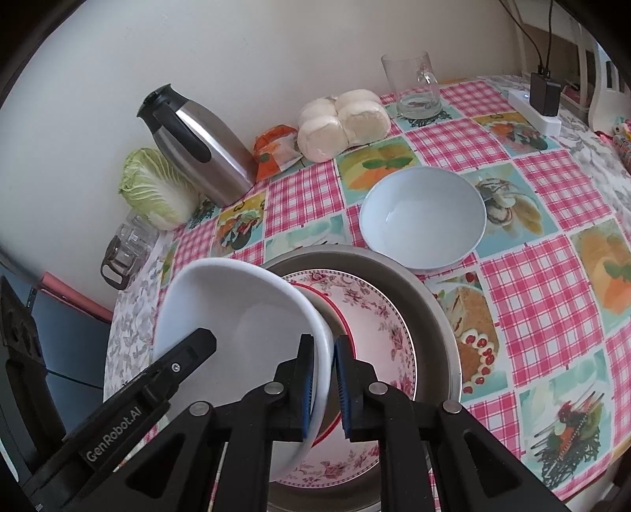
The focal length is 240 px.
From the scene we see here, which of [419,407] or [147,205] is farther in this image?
[147,205]

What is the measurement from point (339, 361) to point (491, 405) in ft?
0.526

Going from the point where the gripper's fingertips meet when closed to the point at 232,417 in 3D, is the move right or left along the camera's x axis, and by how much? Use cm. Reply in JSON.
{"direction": "left", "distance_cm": 3.0}

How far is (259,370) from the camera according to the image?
15.3 cm

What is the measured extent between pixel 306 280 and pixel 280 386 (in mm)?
141

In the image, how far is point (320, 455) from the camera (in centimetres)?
14.9

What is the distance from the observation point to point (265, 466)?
4.6 cm

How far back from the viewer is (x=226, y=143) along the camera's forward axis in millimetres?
361

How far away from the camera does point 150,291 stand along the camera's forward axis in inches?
18.01

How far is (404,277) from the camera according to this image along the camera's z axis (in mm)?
168

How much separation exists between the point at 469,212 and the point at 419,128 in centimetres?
22.2

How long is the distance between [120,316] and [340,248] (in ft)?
2.211

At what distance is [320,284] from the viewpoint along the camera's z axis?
21.1 centimetres

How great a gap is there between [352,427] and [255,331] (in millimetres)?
104

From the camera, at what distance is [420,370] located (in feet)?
0.450

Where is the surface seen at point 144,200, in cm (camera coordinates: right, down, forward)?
(-36.0, -15.9, 38.3)

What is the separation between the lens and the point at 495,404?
14.0cm

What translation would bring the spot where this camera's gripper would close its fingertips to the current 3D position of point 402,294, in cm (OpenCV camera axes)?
(5.9, -2.5, 3.8)

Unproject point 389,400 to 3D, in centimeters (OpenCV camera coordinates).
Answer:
(2.3, 4.1, 7.0)

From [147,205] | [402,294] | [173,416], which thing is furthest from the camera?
[147,205]

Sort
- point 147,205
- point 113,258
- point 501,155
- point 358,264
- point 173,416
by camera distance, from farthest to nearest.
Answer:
point 113,258 > point 147,205 > point 501,155 > point 358,264 > point 173,416

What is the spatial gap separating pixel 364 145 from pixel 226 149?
23.7 cm

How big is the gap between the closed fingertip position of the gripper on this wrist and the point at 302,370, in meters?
0.042

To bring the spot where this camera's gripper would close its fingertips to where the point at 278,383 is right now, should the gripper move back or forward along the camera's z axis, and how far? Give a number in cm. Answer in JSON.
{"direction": "back", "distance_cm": 5.0}

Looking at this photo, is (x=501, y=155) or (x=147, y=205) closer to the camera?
(x=501, y=155)

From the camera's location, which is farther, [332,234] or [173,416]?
[332,234]

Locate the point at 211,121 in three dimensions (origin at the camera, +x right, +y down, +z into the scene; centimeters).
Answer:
(-18.7, -27.1, 32.5)
